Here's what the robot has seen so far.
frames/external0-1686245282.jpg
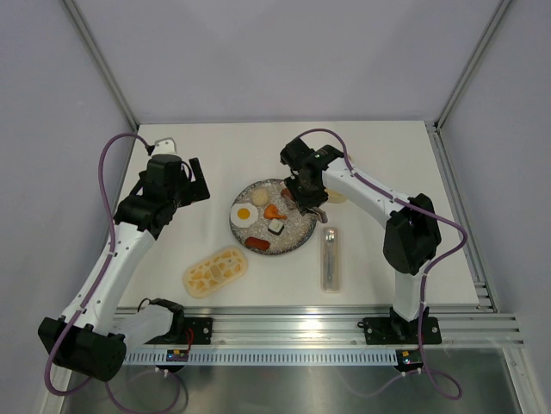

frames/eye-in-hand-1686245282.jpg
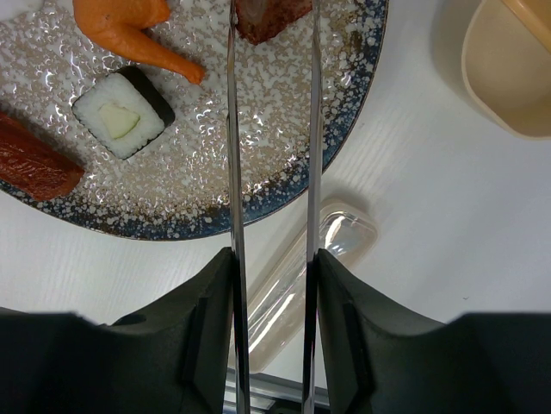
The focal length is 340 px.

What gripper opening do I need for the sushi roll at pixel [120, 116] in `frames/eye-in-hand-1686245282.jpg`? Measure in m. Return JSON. {"result_m": 0.044}
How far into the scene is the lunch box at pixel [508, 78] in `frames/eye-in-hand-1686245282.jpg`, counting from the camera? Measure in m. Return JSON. {"result_m": 0.211}
